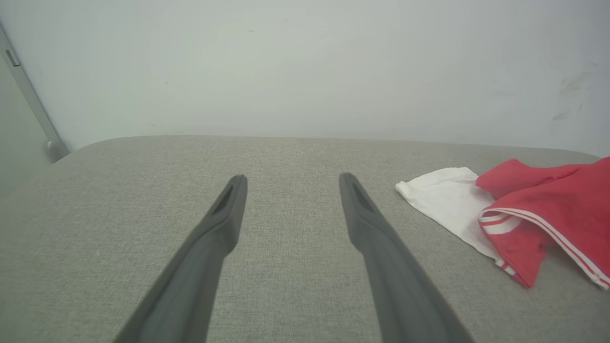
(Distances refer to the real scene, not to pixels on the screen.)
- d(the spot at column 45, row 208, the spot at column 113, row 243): 0.124 meters
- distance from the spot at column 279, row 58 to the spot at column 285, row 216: 0.407 meters
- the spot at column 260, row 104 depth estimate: 0.588 meters
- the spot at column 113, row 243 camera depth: 0.219 meters
